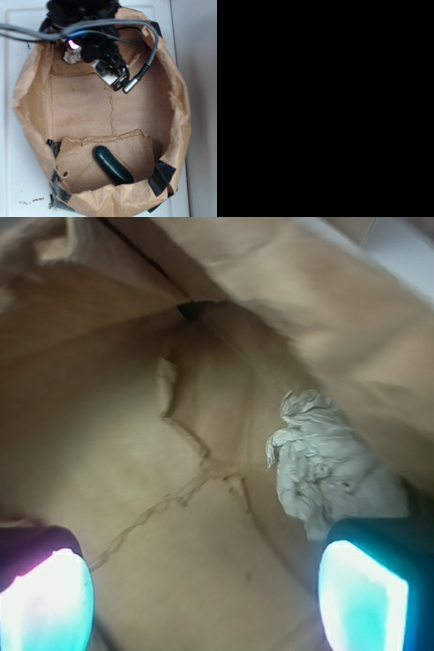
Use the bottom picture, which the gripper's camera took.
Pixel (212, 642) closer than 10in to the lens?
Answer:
Yep
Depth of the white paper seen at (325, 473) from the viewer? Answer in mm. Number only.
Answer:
125
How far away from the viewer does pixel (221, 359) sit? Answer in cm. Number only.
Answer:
16.2
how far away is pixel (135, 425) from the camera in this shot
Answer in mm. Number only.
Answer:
164
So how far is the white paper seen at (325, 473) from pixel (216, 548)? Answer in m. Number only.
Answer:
0.066
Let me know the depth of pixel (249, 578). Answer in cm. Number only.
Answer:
14.9
